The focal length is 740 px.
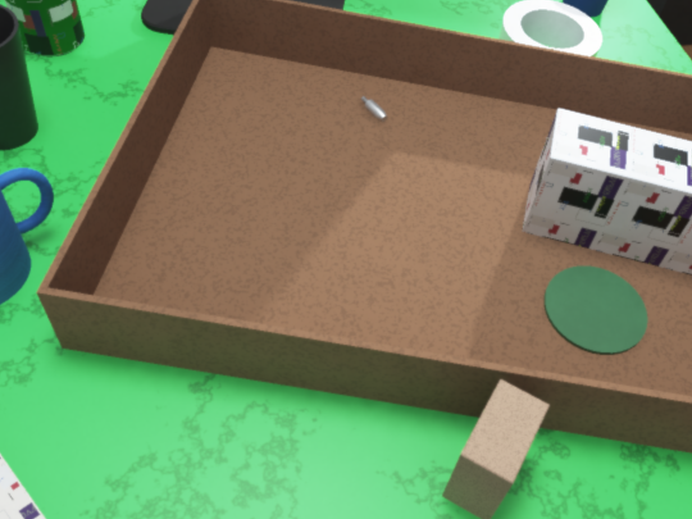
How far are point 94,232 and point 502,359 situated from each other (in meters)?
0.346

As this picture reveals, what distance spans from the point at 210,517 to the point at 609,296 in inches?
15.17

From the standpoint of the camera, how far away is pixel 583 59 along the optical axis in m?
0.760

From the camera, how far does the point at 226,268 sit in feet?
2.136

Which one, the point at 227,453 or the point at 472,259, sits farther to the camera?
the point at 472,259

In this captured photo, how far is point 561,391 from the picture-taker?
528 mm

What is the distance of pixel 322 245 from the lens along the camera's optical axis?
0.673 meters

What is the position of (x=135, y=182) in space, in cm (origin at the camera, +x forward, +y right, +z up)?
(67.7, -18.6, 6.8)

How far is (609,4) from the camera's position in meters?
0.962

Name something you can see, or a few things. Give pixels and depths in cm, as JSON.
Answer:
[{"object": "box", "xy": [632, 192], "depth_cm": 62.4}, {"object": "coaster", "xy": [595, 310], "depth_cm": 64.1}]

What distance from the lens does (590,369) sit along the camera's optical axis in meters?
0.608

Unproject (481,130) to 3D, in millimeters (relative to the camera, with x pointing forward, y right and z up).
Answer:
(785, 145, 139)

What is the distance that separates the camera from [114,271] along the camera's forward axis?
2.108 ft

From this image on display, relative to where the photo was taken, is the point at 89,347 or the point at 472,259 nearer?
the point at 89,347

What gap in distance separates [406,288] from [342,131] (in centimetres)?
20.6

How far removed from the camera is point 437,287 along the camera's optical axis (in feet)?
2.138

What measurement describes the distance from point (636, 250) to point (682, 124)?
0.215m
